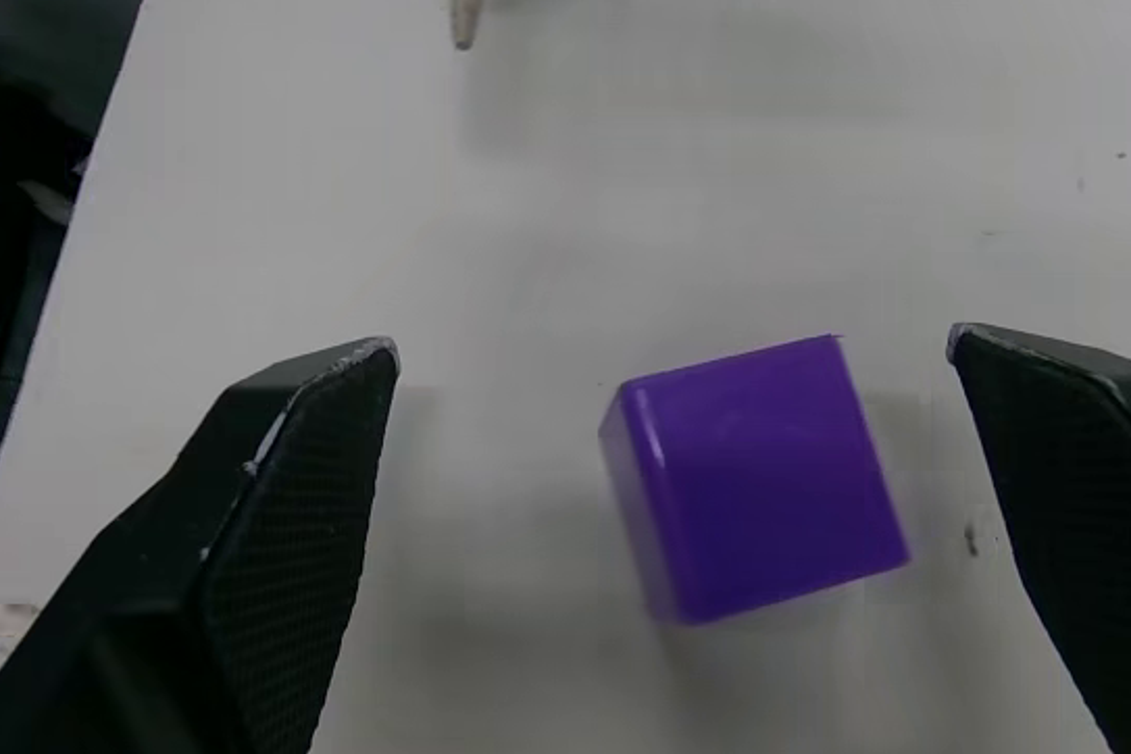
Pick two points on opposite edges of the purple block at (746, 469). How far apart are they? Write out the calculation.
True size ~ 2.6 cm
Endpoints: (715, 362), (784, 598)
Apparent size = sqrt((784 - 715)**2 + (598 - 362)**2) = 246 px
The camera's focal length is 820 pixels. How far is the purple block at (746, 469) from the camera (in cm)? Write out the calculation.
Depth = focal length * true size / apparent size = 820 * 2.6 / 246 = 8.7 cm
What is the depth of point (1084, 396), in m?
0.075
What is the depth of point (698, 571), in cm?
8.4
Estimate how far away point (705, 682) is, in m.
0.101
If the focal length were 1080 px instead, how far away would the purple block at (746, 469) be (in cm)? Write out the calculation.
Depth = focal length * true size / apparent size = 1080 * 2.6 / 246 = 11.4 cm
